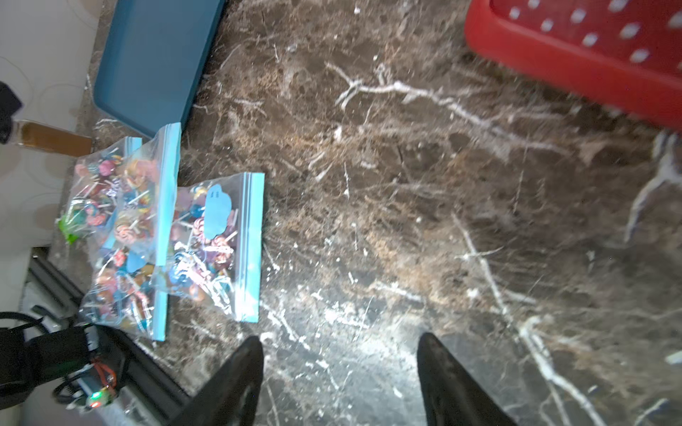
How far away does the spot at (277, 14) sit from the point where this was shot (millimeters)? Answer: Approx. 289 mm.
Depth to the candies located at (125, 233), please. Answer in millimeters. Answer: Approx. 329 mm.
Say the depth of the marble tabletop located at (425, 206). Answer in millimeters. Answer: Approx. 210 mm.
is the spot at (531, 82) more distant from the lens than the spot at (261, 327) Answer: Nope.
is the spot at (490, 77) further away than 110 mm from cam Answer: Yep.
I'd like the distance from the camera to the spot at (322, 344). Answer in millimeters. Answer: Approx. 239 mm.
